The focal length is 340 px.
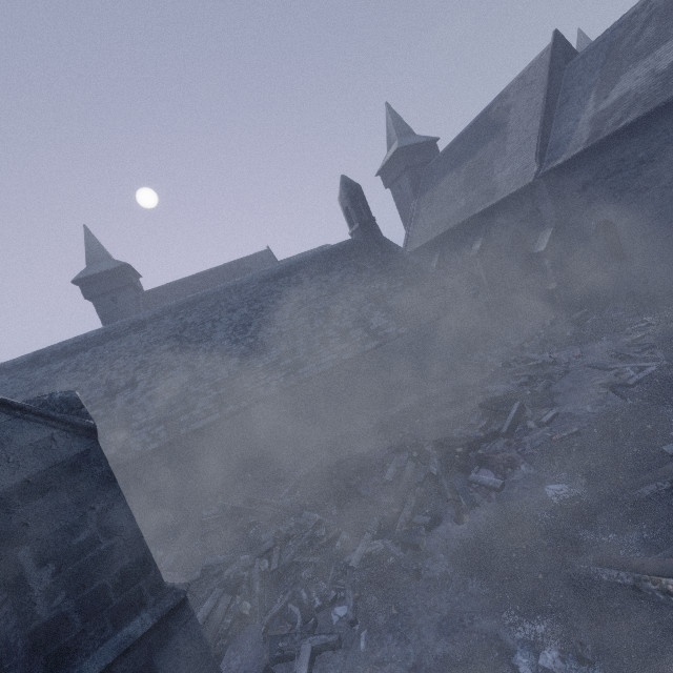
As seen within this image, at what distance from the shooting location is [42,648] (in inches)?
145

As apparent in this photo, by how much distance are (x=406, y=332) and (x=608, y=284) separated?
9.49 meters

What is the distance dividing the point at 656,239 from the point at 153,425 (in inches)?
838

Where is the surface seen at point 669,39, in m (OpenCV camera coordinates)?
(11.76, -10.50, 11.89)

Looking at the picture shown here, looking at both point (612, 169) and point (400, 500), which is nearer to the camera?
point (400, 500)

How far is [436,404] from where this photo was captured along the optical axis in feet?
39.4

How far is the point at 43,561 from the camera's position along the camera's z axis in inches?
151

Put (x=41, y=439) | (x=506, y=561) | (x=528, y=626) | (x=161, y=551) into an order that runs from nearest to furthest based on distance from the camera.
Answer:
(x=41, y=439), (x=528, y=626), (x=506, y=561), (x=161, y=551)

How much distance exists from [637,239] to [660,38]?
7.04 metres

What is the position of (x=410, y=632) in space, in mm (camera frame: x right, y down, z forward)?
(1145, 4570, 5195)

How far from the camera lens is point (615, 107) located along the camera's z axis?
43.0 feet

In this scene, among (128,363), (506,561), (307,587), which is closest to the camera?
(506,561)

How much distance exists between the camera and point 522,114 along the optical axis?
17969 millimetres

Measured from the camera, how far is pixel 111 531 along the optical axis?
14.1ft

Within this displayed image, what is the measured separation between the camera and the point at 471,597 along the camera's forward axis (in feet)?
17.5

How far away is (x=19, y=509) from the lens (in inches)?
150

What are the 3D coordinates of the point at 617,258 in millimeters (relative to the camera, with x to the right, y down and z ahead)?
(12441, -3465, 14883)

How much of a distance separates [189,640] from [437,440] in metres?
6.75

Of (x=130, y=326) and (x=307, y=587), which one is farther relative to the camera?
(x=130, y=326)

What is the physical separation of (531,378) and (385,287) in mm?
9050

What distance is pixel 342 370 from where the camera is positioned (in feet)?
50.0

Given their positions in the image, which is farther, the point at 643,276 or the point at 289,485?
the point at 643,276

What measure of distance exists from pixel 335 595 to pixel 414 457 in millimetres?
3740
